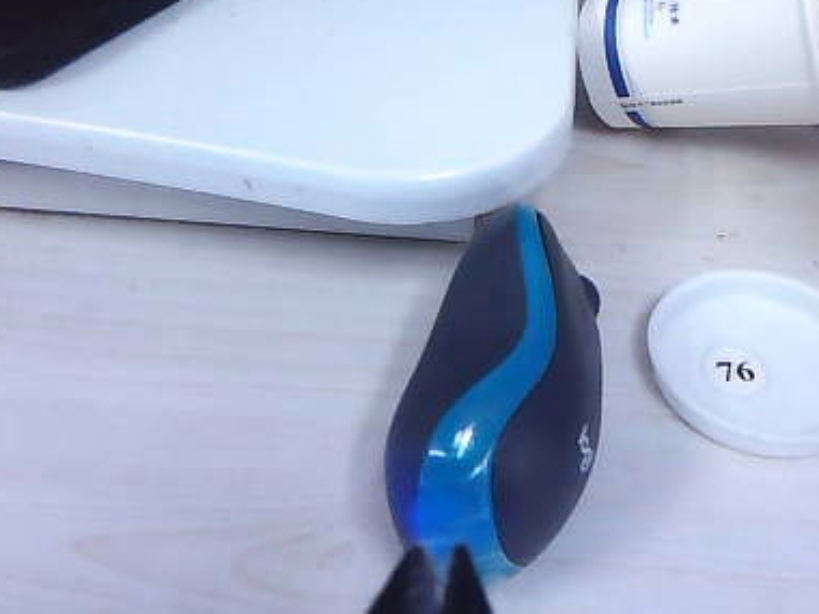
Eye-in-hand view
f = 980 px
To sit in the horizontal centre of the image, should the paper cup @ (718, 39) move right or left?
Left.
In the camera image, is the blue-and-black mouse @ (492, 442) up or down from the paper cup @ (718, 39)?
Down.
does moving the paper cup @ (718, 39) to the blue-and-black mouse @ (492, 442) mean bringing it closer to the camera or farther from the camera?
Closer.
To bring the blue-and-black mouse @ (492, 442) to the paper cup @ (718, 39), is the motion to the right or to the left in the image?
Right.
